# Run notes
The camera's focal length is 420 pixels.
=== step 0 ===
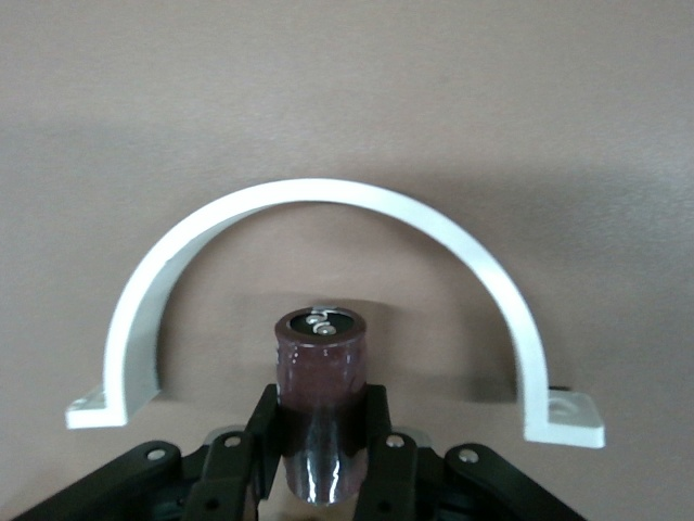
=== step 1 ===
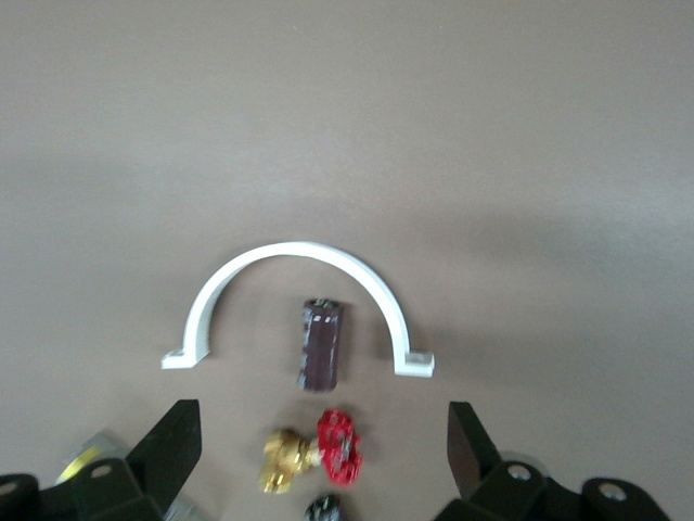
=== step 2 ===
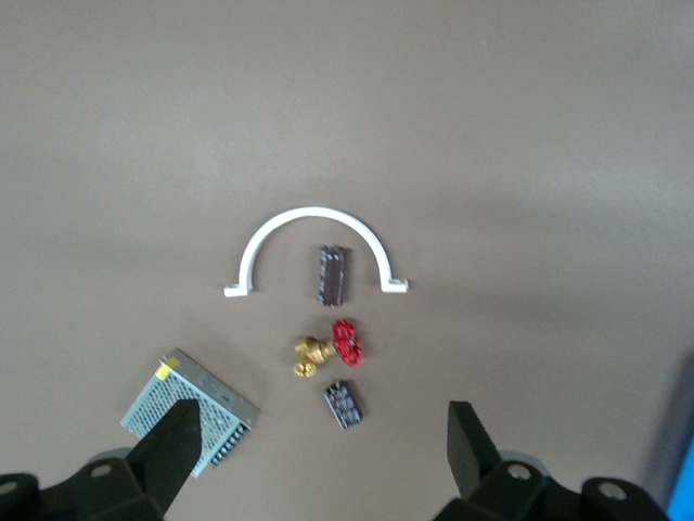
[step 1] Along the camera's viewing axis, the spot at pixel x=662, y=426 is 0.30m out.
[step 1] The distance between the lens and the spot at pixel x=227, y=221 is 0.31m.
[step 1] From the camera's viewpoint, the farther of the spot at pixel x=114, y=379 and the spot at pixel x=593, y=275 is the spot at pixel x=114, y=379.
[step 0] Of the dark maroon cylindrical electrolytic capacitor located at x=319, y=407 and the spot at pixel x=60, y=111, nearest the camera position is the dark maroon cylindrical electrolytic capacitor located at x=319, y=407.
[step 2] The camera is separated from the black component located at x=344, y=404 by 0.47m.
